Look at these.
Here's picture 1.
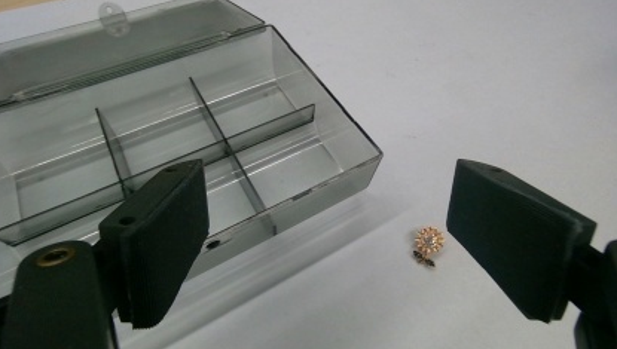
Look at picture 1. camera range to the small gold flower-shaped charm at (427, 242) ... 17.6 centimetres.
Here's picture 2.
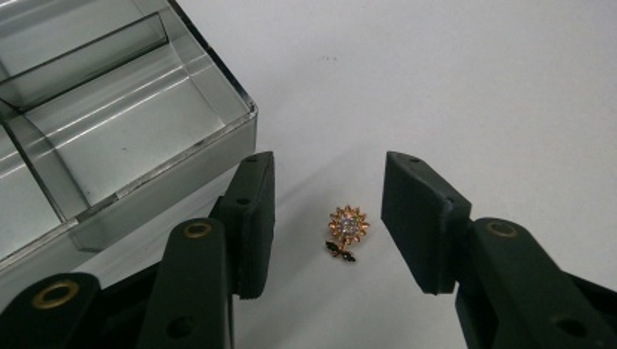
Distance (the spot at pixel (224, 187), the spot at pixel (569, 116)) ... 17.3 centimetres.
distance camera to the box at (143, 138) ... 12.7 centimetres.
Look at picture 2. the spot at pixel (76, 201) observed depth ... 11.6 centimetres.
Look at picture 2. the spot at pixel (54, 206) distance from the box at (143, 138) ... 4.2 centimetres.
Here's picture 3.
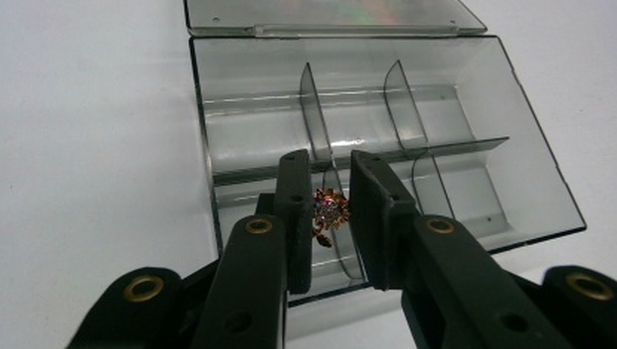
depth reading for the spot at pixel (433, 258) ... 6.4 centimetres.
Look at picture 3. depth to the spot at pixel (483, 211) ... 20.6 centimetres.
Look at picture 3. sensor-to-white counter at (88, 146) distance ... 16.0 centimetres.
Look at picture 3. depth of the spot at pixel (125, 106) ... 17.1 centimetres.
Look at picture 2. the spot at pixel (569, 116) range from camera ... 16.2 centimetres.
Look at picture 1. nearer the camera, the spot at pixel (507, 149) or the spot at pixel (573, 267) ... The spot at pixel (573, 267).
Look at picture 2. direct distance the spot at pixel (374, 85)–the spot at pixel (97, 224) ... 12.1 centimetres.
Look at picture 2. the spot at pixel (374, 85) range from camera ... 15.0 centimetres.
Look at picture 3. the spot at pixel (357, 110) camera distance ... 20.6 centimetres.
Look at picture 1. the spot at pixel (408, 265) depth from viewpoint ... 17.6 centimetres.
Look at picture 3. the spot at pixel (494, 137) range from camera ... 20.9 centimetres.
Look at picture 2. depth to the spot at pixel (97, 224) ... 8.4 centimetres.
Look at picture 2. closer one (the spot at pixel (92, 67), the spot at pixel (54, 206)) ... The spot at pixel (54, 206).
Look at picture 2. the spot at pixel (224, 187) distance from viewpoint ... 12.7 centimetres.
